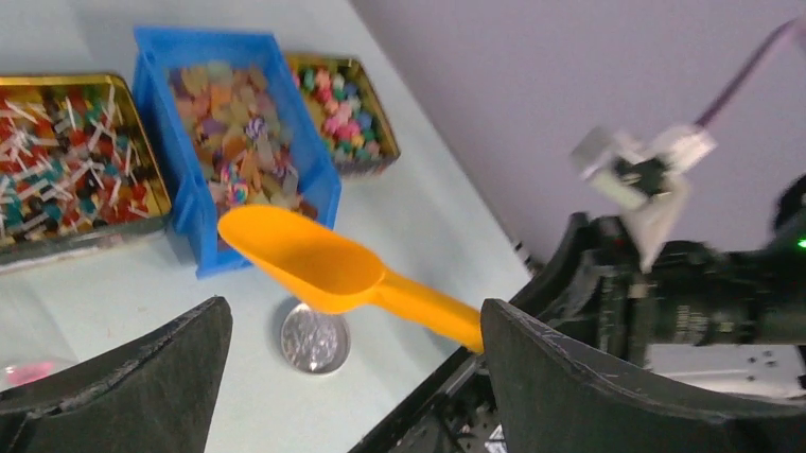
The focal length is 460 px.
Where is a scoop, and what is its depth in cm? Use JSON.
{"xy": [310, 261], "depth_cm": 32.6}
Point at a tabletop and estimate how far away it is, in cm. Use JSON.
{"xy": [405, 211], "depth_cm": 68.2}
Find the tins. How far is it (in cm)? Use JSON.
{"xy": [13, 83], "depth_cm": 43.5}
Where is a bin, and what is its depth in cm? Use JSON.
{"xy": [167, 159], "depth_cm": 47.6}
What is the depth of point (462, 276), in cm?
69.3
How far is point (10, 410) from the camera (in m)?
0.061
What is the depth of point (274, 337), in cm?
50.8
